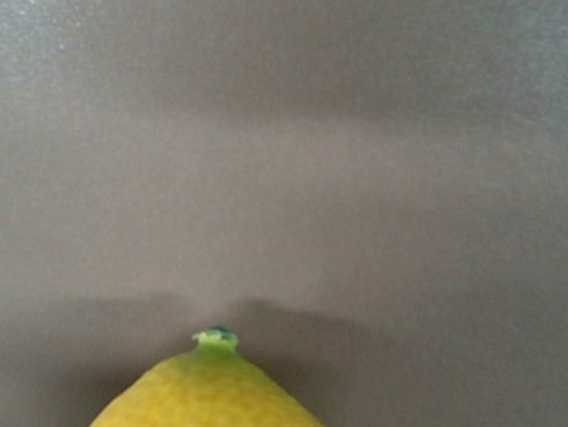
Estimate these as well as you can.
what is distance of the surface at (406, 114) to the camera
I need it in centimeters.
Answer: 15.0
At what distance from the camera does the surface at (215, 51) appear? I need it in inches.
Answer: 5.7
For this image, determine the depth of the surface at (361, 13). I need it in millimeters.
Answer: 145
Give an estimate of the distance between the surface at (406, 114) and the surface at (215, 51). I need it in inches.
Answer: 1.7
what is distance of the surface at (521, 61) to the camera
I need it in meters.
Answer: 0.149
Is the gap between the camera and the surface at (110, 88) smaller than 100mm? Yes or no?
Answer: No
